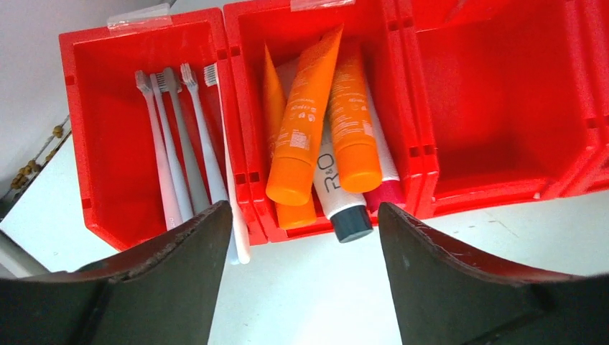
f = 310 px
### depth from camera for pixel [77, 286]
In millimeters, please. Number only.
51

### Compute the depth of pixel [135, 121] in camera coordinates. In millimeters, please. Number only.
279

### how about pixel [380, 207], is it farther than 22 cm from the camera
No.

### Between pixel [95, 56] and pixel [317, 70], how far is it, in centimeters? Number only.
16.8

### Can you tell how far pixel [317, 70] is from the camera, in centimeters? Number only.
22.5

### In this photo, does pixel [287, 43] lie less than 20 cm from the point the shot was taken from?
No.

